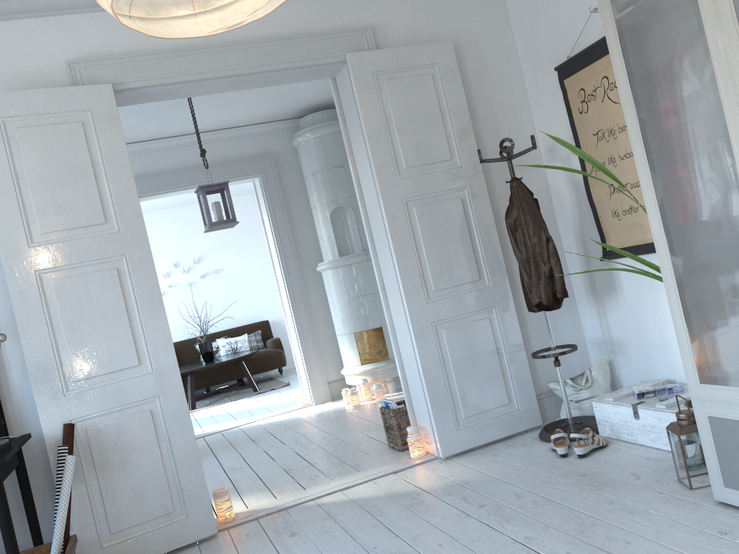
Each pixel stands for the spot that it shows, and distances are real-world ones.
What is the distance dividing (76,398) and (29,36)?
1810 millimetres

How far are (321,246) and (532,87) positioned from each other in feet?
9.77

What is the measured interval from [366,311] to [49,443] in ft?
11.8

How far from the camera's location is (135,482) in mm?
3324

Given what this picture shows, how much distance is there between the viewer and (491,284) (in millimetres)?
4063

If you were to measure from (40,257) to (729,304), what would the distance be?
4278mm

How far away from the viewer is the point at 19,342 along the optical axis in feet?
10.9

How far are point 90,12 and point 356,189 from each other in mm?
1722

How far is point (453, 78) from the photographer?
4.09 meters

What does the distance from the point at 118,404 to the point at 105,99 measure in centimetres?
151

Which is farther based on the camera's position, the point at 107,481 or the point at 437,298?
the point at 437,298

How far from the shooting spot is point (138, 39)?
11.8 feet

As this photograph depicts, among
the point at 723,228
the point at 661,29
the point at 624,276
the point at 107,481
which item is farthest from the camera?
the point at 661,29

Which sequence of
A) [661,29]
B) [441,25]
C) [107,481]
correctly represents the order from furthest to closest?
[661,29] → [441,25] → [107,481]

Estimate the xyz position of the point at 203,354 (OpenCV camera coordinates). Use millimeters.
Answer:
(-2190, 1015, 9099)

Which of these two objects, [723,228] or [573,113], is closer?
[573,113]

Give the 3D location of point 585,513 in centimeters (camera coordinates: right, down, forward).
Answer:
(85, 93, 273)

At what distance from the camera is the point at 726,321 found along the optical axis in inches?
185

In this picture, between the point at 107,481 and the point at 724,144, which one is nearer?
the point at 107,481

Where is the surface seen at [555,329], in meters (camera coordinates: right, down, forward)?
(1.14, 0.32, 4.28)

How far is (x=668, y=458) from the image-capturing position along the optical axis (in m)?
3.12

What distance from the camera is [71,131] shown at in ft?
11.0

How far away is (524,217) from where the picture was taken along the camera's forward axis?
3762mm
